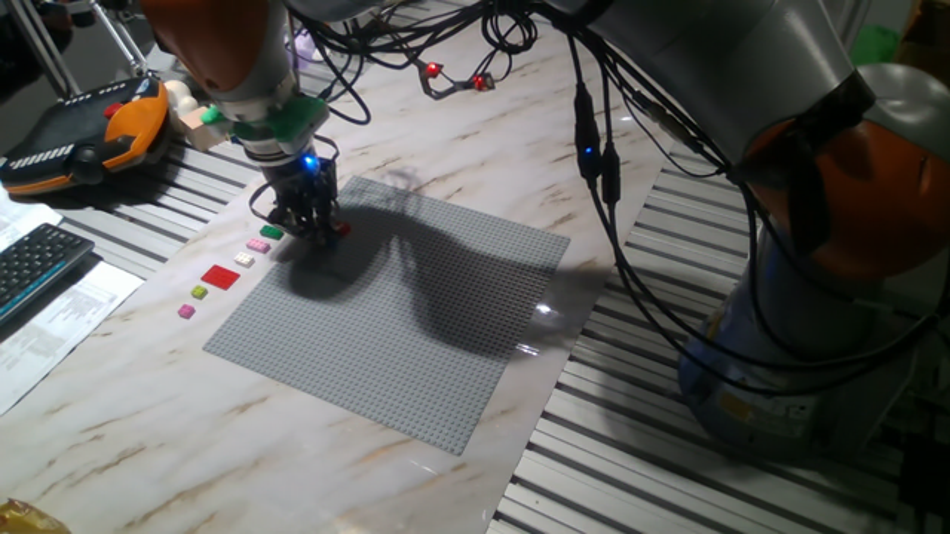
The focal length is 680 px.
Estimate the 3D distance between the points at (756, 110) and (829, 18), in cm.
7.5
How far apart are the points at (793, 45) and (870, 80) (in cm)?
5.8
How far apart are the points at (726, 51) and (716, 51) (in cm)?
0.7
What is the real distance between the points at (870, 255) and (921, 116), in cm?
10.0
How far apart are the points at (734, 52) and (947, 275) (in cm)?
21.5
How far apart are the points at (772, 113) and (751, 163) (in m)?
0.041
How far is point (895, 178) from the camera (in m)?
0.461
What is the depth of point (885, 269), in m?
0.481
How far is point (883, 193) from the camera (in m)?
0.463
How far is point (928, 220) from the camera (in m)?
0.462
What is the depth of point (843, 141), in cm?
46.5
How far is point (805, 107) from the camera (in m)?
0.470
